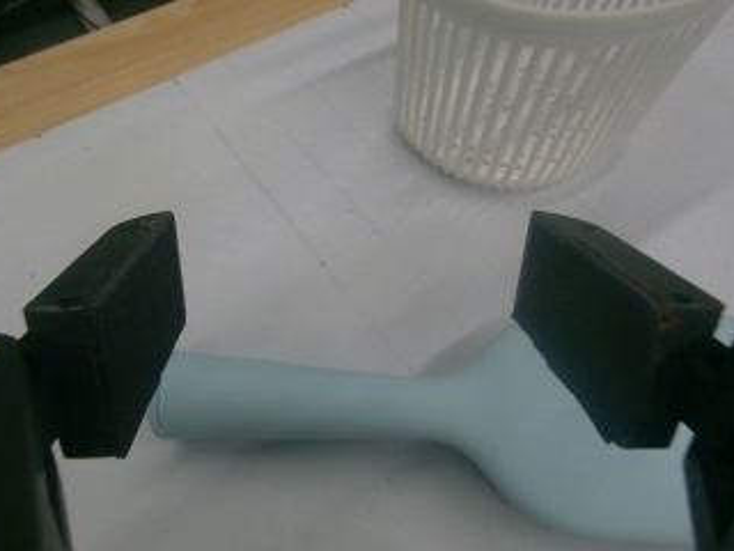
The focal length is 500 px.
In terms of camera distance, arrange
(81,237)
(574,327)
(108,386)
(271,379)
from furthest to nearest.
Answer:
(81,237)
(271,379)
(574,327)
(108,386)

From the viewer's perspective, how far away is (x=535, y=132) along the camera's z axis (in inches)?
8.33

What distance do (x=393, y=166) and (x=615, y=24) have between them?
0.112 m

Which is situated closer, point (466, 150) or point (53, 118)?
point (466, 150)

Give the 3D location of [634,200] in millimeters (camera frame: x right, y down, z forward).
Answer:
(128, -36, 251)

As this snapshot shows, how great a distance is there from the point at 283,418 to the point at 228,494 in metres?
0.037

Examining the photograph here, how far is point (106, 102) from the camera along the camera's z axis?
0.271 m

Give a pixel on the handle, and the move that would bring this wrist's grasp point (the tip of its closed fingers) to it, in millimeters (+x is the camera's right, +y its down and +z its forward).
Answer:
(322, 402), offset (-11, 46, 55)

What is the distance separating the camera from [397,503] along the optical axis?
0.174 meters

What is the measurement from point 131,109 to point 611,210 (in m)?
0.252

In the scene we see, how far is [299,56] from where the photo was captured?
29.1 centimetres

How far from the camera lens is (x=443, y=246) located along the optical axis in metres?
0.229

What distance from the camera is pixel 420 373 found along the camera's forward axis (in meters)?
0.199

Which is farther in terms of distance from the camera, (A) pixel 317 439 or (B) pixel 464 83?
(B) pixel 464 83

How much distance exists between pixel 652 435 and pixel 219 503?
14.1cm

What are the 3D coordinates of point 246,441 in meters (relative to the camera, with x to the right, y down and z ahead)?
(-0.045, 0.061, 0.180)

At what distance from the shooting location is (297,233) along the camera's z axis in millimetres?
228

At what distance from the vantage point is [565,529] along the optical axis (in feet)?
0.489
